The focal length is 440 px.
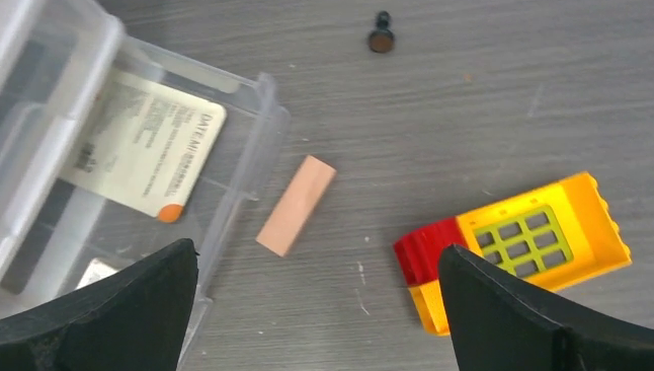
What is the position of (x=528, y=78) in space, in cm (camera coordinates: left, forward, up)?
(-15.5, 33.9, 8.2)

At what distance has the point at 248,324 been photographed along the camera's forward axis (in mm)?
317

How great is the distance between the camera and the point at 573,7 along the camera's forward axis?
34.8 cm

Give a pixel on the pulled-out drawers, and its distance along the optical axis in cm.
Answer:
(216, 190), 33.8 cm

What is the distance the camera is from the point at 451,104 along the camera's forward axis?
340mm

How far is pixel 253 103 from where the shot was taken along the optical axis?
354 mm

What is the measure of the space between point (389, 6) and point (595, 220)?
0.225 meters

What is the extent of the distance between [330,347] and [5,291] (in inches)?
10.13

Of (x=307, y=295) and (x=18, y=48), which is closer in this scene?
(x=18, y=48)

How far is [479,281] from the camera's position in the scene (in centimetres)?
11.1

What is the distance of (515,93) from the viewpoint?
33.7cm

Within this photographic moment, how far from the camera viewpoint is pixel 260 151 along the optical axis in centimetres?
34.4

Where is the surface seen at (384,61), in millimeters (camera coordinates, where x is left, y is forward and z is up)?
(-46, 353, 99)

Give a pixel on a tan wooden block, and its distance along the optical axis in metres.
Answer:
(298, 205), 0.319 metres

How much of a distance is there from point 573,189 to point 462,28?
0.150 meters

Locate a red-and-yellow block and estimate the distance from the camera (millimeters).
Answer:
(512,246), 310 millimeters

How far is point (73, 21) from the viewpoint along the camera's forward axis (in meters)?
0.268

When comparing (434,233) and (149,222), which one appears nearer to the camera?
(434,233)

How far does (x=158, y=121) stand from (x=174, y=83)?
1.50 inches

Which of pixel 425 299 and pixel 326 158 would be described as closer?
pixel 425 299
